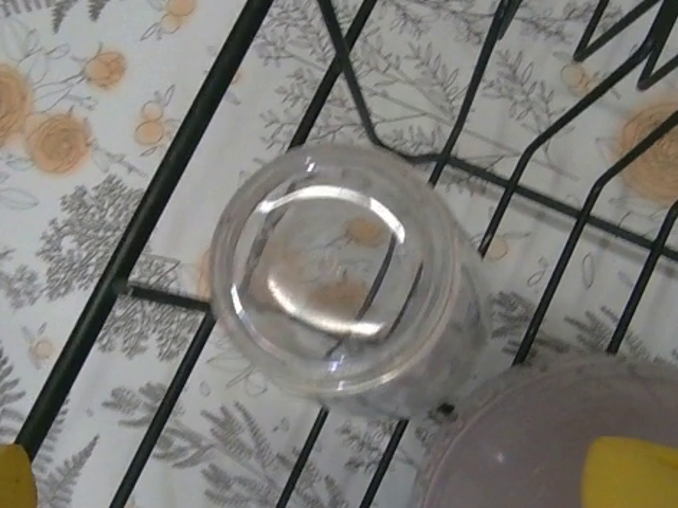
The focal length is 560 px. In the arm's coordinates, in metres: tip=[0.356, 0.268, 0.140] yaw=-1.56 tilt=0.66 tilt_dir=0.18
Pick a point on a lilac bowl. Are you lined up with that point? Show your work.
Lilac bowl: pixel (505, 487)
Where the gripper would land, going straight down: (347, 415)
Error right in the image: about 0.042 m
Error up in the image: about -0.012 m
Image right, in the arm's axes = (cos(yaw), sin(yaw)) = (cos(-1.56), sin(-1.56)) = (0.011, -1.000)
Image up, in the arm's axes = (-sin(yaw), cos(yaw)) = (1.000, 0.011)
Move = error right * image right + error up * image up = 0.042 * (0.011, -1.000) + (-0.012) * (1.000, 0.011) = (-0.012, -0.042) m
New position = tip + move = (0.356, 0.268) + (-0.012, -0.042) = (0.344, 0.226) m
Length of the move = sqrt((-0.012)^2 + (-0.042)^2) = 0.044 m
Lined up (within 0.02 m)? 0.044 >= 0.02, so no
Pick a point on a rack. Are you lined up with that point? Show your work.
Rack: pixel (180, 151)
Where the gripper would land, going straight down: (347, 415)
Error right in the image: about -0.026 m
Error up in the image: about 0.061 m
Image right, in the arm's axes = (cos(yaw), sin(yaw)) = (cos(-1.56), sin(-1.56)) = (0.011, -1.000)
Image up, in the arm's axes = (-sin(yaw), cos(yaw)) = (1.000, 0.011)
Move = error right * image right + error up * image up = -0.026 * (0.011, -1.000) + 0.061 * (1.000, 0.011) = (0.061, 0.027) m
New position = tip + move = (0.356, 0.268) + (0.061, 0.027) = (0.417, 0.295) m
Length of the move = sqrt(0.061^2 + 0.027^2) = 0.067 m
Lined up (within 0.02 m)? 0.067 >= 0.02, so no
